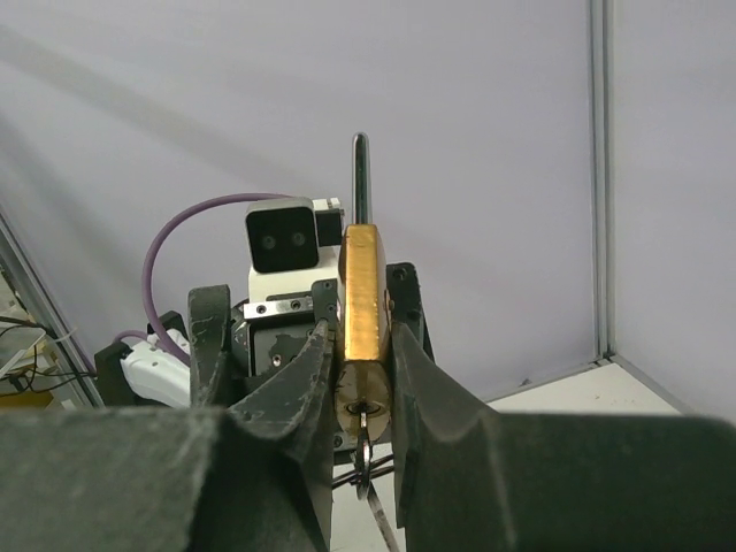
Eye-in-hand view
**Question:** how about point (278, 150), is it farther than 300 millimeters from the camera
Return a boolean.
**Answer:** true

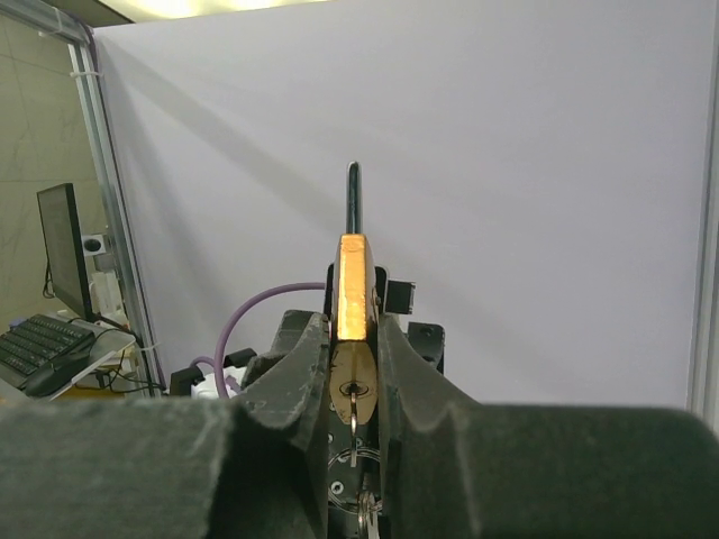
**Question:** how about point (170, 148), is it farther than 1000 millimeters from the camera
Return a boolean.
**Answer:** false

